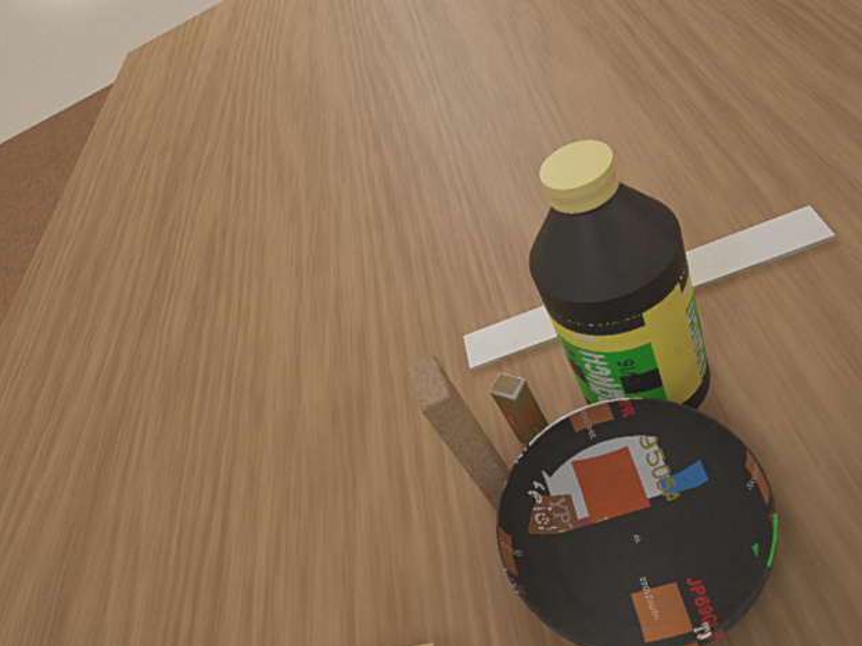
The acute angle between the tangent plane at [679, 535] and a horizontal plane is 0 deg.
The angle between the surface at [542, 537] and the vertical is 53 deg.
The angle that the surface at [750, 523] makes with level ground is 44 deg.
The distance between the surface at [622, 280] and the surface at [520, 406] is 9.6 cm.
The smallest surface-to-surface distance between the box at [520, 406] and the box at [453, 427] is 1.6 cm.
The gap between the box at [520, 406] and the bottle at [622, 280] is 2.5 cm.
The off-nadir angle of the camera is 48 deg.
